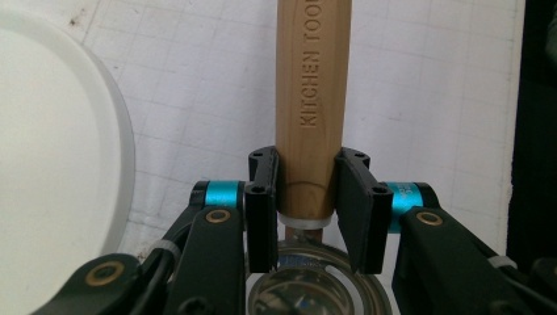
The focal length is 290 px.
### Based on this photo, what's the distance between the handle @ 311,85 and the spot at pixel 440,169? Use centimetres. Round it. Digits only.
9

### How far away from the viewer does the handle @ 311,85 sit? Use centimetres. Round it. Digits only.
9

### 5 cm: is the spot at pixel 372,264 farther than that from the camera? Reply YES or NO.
YES

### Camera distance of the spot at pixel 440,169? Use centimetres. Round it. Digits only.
14

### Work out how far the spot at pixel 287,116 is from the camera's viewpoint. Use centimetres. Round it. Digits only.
9

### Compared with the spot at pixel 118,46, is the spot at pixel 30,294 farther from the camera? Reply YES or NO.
NO

